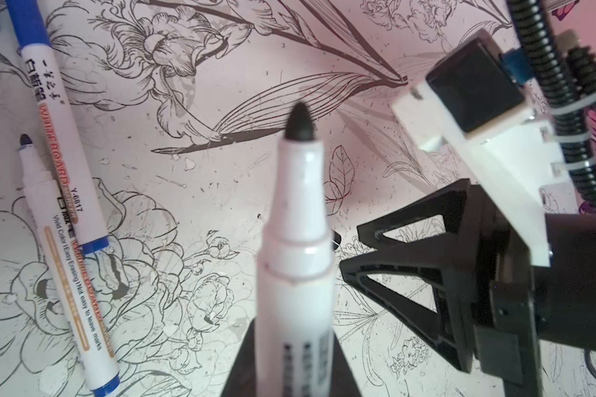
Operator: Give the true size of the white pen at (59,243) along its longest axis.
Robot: 126mm
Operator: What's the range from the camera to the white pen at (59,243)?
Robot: 155mm
